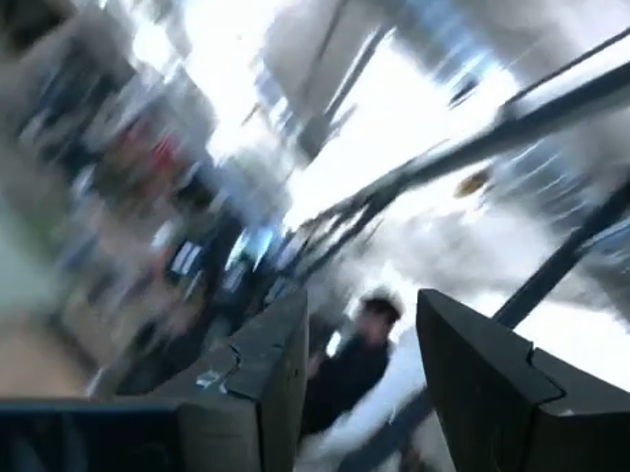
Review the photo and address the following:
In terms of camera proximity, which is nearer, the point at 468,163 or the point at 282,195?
the point at 468,163

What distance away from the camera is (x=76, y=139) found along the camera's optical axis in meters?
2.663

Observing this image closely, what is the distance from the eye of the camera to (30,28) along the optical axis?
8.375ft

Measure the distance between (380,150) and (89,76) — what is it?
1818mm

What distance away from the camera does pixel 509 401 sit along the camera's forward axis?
0.063 meters

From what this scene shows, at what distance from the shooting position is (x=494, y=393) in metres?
0.066

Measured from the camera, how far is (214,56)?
8.692 ft

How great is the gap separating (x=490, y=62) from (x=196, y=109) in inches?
70.38

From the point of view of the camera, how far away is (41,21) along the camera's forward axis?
2.583 m

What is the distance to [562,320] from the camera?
2345mm

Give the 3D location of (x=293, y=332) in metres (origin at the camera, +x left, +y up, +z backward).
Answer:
(0.004, -0.018, -0.081)

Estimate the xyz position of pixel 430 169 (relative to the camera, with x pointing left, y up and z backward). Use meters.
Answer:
(-0.566, 0.326, -2.170)

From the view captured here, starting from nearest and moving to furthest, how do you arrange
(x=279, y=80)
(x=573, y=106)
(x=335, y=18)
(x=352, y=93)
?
(x=573, y=106) → (x=335, y=18) → (x=352, y=93) → (x=279, y=80)

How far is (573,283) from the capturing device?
2.261m

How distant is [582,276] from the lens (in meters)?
2.205

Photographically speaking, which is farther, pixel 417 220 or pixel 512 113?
pixel 417 220

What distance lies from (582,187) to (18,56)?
3.063 meters

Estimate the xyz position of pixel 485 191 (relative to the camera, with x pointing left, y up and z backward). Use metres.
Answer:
(-0.858, 0.225, -2.223)

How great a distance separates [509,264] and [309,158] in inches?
51.74

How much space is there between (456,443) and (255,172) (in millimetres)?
2876

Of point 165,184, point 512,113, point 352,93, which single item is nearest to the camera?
point 512,113

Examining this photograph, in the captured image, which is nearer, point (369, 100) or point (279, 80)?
point (369, 100)

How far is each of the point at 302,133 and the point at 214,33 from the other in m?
0.755
